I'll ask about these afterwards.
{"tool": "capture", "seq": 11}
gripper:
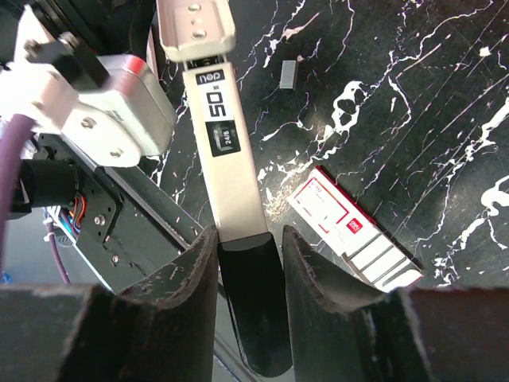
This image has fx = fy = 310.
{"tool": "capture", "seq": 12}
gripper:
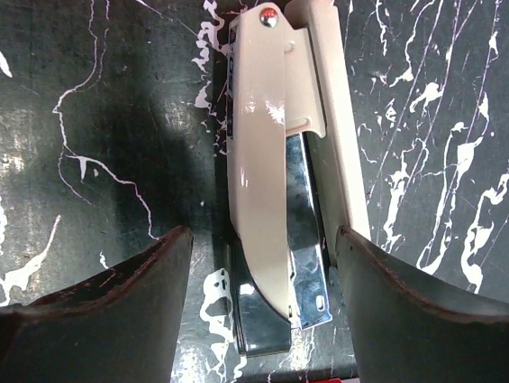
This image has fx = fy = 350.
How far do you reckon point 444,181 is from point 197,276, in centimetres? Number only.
14.8
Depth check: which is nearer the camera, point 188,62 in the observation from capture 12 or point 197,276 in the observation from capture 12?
point 188,62 in the observation from capture 12
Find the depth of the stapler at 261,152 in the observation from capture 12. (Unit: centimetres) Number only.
12.2
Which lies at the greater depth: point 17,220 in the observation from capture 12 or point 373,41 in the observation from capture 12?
point 373,41 in the observation from capture 12
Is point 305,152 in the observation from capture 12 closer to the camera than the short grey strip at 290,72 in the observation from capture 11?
yep
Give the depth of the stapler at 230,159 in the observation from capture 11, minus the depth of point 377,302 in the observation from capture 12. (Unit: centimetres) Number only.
4.3
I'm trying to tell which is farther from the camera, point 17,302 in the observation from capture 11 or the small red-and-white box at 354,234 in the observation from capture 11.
small red-and-white box at 354,234 in the observation from capture 11
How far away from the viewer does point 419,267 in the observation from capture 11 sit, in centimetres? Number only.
24.0
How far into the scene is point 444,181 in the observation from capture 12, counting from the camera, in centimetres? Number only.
20.0
